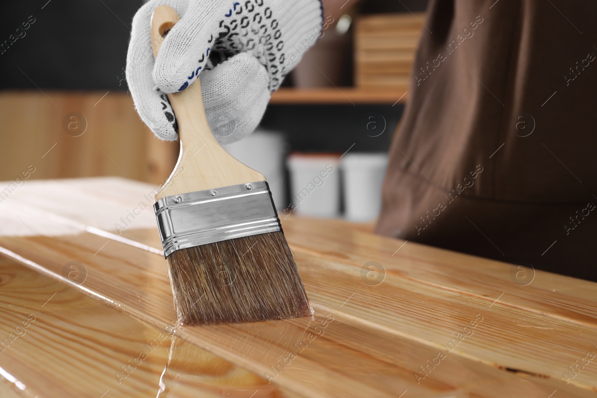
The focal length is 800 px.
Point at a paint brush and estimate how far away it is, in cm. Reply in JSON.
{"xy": [220, 225], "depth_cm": 48.7}
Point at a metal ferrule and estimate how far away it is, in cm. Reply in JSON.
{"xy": [215, 215], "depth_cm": 48.5}
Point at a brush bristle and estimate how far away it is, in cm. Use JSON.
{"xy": [238, 281], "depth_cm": 48.6}
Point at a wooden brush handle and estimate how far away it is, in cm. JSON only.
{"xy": [196, 134], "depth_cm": 51.0}
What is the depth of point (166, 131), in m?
0.534
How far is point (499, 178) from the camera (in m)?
0.636
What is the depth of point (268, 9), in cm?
59.6
